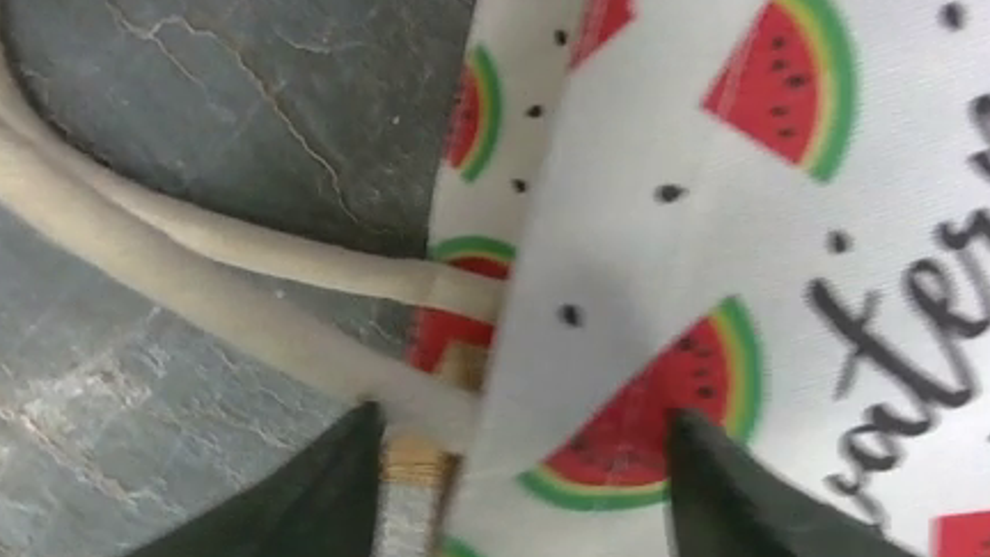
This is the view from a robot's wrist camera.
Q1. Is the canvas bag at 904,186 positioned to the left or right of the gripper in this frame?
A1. right

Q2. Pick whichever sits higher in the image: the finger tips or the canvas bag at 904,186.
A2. the canvas bag at 904,186

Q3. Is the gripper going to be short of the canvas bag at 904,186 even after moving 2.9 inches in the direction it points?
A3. no

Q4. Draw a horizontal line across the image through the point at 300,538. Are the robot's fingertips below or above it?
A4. above

